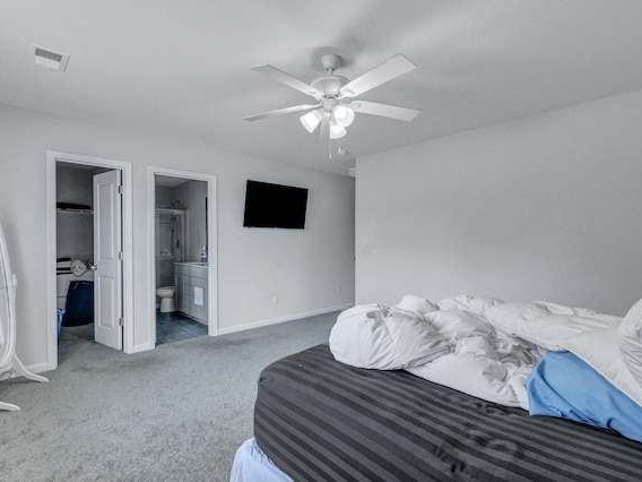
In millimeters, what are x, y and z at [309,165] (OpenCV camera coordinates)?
(-190, -1149, 5200)

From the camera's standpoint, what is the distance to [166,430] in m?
2.10

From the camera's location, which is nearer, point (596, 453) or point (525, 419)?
point (596, 453)

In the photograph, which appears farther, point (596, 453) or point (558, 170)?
point (558, 170)

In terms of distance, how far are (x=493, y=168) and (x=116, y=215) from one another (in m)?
3.99

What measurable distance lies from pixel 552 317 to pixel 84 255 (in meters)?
5.91

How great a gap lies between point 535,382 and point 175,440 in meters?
1.92

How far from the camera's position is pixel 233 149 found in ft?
14.1

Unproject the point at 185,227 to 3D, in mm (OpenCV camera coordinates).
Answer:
(-2466, -238, 6088)

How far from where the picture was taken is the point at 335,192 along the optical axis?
18.9 ft

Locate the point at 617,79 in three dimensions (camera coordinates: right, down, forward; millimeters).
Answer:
(2177, -1186, 2615)

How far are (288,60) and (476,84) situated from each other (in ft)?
4.77

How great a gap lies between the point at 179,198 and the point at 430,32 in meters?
5.42

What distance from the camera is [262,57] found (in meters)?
2.17

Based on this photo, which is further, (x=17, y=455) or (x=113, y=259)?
(x=113, y=259)

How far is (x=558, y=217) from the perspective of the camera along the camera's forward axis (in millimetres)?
3207

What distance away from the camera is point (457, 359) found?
136cm

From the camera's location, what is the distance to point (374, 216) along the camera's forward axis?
4.61m

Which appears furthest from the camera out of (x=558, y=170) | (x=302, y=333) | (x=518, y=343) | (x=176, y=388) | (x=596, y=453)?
(x=302, y=333)

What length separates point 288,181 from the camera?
5053mm

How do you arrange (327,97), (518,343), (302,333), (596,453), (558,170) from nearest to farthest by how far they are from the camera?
(596,453), (518,343), (327,97), (558,170), (302,333)

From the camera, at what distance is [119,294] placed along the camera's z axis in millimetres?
3550

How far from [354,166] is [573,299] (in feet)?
10.9
